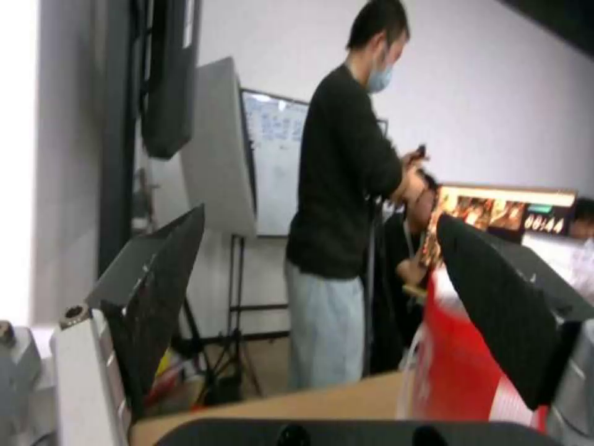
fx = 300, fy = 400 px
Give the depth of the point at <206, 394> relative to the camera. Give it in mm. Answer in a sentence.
Measured from the camera, the point at <206, 394> is 1897 mm away.
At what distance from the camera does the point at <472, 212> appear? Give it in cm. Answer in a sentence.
The point at <472, 212> appears at a camera distance of 155.5 cm.
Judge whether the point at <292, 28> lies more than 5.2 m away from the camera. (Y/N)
N
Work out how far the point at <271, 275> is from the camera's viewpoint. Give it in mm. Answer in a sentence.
The range from the camera to the point at <271, 275> is 2881 mm.
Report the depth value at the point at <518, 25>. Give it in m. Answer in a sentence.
The distance between the lens and the point at <518, 25> is 3.817 m.
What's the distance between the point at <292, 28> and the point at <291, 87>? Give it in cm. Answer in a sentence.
Going straight from the point at <292, 28> to the point at <291, 87> covers 39.8 cm.
